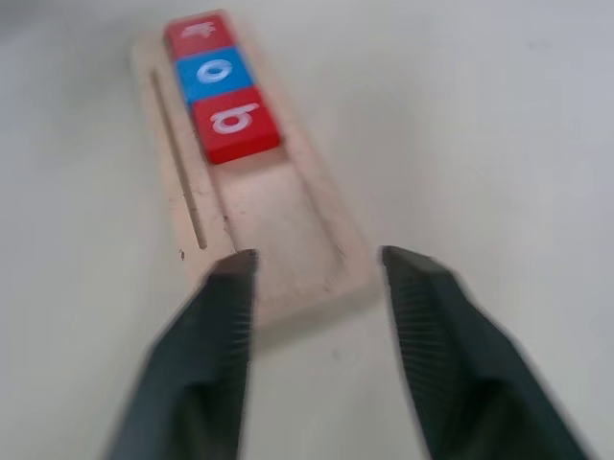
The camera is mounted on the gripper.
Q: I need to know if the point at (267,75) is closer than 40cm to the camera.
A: yes
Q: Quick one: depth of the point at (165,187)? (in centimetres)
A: 15.6cm
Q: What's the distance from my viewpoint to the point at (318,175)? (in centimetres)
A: 16.1cm
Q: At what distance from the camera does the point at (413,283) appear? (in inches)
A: 3.1in
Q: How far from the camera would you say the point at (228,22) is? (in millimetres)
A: 199mm
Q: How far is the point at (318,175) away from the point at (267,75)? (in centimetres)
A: 6.8cm
